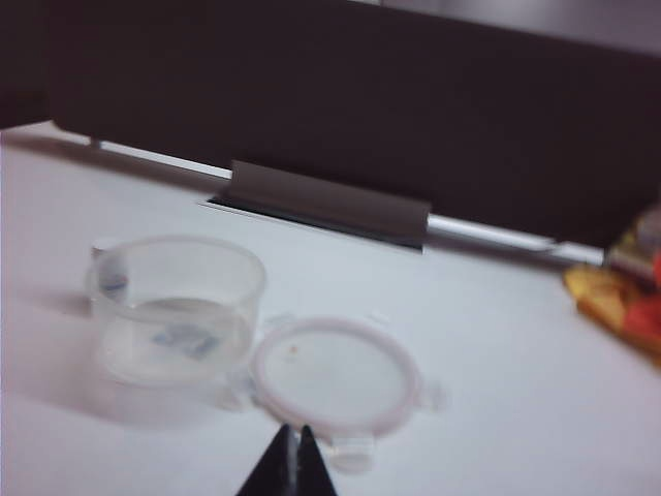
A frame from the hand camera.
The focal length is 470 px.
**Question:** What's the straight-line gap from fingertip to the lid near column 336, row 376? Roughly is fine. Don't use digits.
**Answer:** Three hundred fifty millimetres

